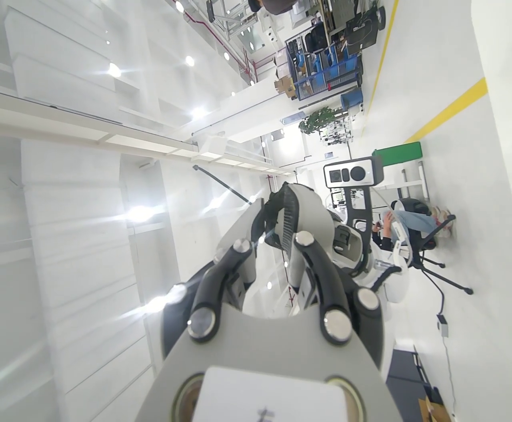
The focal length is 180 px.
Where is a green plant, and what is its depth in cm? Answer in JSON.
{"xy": [315, 122], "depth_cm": 546.3}
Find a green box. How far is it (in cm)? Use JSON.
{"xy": [404, 153], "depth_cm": 214.5}
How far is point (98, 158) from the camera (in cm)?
352.4
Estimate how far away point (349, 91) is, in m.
4.656
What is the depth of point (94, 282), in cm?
318.8
